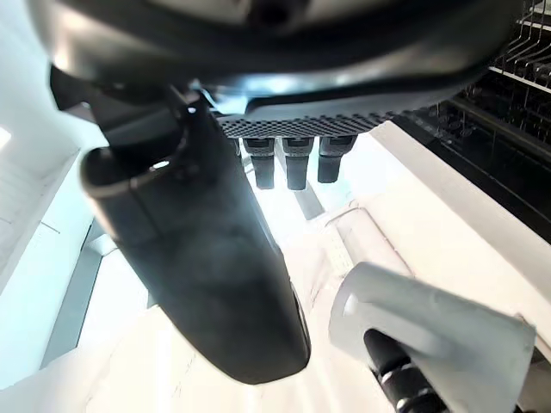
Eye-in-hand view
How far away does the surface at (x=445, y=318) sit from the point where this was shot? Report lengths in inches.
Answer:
Close to 6.2 in.
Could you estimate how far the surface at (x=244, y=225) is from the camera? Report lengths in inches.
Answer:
2.3 in, roughly.
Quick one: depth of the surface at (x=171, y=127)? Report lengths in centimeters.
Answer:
I'd estimate 5.0 cm.
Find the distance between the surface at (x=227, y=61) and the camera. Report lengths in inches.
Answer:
Looks like 1.8 in.
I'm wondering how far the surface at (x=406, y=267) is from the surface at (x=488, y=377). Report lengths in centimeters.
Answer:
77.3 cm or so.
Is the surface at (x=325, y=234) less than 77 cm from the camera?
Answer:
No
